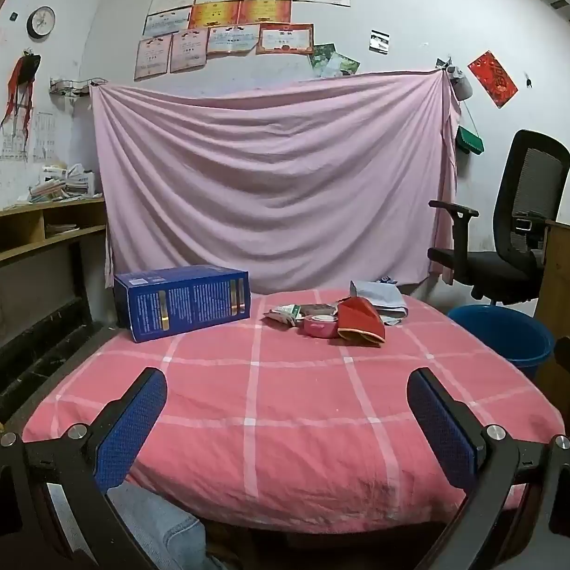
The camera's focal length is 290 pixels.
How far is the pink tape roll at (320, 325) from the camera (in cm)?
38.1
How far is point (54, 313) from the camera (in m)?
1.09
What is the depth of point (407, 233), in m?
1.26
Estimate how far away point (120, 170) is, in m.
1.08
